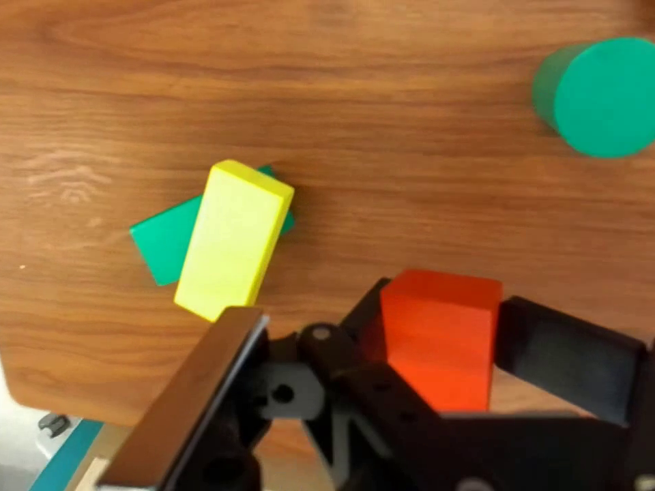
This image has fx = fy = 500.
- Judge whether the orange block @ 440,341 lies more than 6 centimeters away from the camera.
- yes
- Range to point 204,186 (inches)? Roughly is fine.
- ~9 inches
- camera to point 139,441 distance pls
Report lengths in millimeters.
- ~83 millimeters
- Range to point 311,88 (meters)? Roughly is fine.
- ~0.21 meters
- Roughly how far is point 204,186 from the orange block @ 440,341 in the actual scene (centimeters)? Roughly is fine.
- ~14 centimeters
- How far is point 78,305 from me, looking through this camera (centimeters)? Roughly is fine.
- ~29 centimeters
